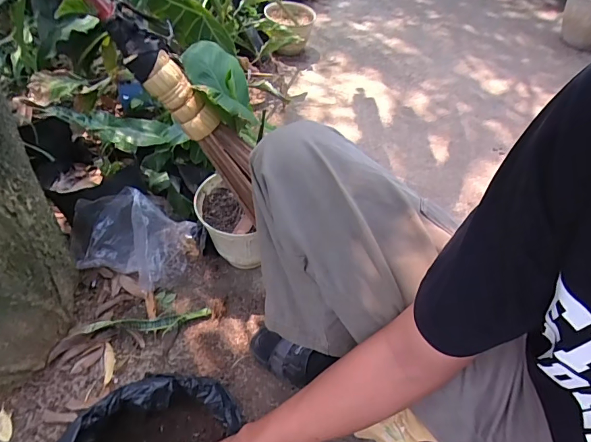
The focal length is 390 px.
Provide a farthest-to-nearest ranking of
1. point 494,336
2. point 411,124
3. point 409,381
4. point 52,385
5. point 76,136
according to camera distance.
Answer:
1. point 411,124
2. point 76,136
3. point 52,385
4. point 409,381
5. point 494,336

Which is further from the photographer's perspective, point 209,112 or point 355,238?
point 209,112

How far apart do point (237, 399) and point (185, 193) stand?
0.43 m

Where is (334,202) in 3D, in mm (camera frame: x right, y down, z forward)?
(43, -20, 429)

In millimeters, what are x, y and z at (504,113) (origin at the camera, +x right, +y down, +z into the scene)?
(768, -396, 1443)

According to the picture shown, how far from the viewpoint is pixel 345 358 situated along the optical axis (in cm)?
45.1

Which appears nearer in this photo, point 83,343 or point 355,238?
point 355,238

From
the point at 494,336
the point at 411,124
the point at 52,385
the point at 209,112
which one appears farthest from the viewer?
the point at 411,124

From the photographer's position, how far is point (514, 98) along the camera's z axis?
1.53 meters

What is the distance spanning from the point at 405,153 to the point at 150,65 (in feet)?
2.91

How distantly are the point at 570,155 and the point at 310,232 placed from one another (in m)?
0.25

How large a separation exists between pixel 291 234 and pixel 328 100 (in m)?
1.02

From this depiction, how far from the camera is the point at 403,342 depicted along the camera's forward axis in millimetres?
404

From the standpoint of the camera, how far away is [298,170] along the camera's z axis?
431mm

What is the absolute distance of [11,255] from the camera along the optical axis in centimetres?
57.9

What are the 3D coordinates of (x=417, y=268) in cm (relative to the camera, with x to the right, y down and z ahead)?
(13.4, 5.2, 42.8)

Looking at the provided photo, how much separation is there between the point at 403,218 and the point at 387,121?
980mm

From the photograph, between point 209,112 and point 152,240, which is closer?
point 209,112

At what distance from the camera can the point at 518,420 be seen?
38.9cm

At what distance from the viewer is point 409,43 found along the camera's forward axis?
6.041 feet

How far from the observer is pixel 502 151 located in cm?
126.4

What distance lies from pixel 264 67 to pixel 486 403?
4.055ft

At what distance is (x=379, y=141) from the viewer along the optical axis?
1.25 m
